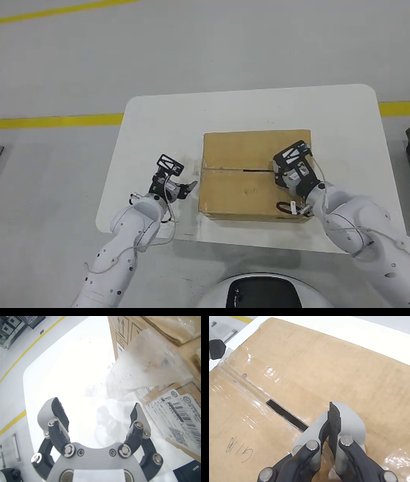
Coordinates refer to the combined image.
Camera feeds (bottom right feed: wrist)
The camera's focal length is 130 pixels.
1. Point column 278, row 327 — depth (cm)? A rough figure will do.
22
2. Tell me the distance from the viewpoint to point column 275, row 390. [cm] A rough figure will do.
16
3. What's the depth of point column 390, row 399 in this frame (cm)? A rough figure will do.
11
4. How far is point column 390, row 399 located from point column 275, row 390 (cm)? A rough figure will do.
13
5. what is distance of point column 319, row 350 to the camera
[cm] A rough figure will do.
17
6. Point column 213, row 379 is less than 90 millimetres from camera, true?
No
